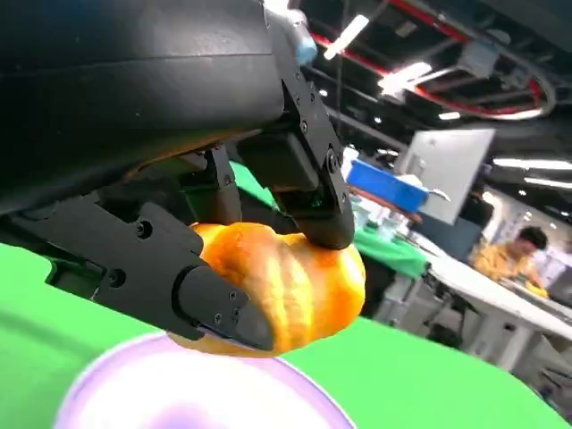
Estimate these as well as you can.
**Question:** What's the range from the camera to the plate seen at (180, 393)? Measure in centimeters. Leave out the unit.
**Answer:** 24.8

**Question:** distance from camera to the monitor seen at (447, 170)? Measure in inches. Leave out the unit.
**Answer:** 52.5

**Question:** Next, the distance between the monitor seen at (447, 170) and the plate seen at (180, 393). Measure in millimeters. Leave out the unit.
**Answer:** 1313

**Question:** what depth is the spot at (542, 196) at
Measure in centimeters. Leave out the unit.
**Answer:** 523.3

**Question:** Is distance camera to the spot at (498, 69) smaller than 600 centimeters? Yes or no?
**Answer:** yes

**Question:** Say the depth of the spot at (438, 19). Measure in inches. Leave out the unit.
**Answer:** 158.9

